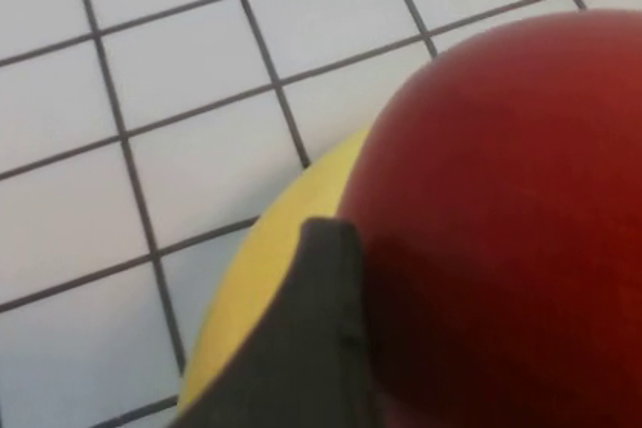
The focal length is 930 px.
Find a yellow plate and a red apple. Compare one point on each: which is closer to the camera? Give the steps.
Yellow plate: pixel (257, 270), depth ≈ 24.7 cm
Red apple: pixel (568, 200), depth ≈ 8.7 cm
Compare the depths: 8.7 < 24.7
Answer: red apple
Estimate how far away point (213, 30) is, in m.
0.305
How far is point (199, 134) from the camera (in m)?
0.284
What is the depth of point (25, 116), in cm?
29.4
